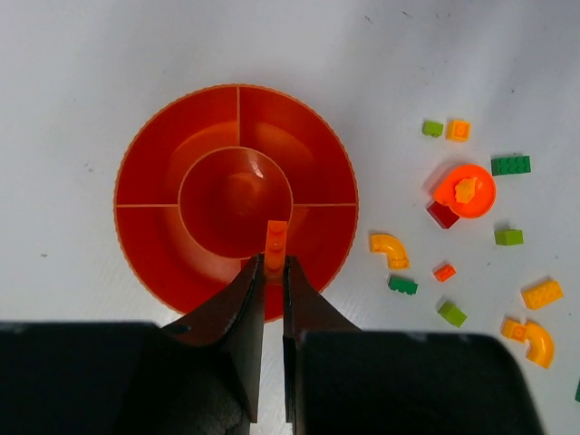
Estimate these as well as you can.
Drawing a vertical line through the green brick located at <448, 312>, how many of the central round cup and the green brick located at <448, 312> lie strictly to its left in the picture: one or none?

One

If the green brick located at <448, 312> drifted to the left in the image and the central round cup didn't move, would the two get closer horizontally?

Yes

If the image is read out row by row starting from the top, is the central round cup reached after the green brick located at <448, 312>?

No

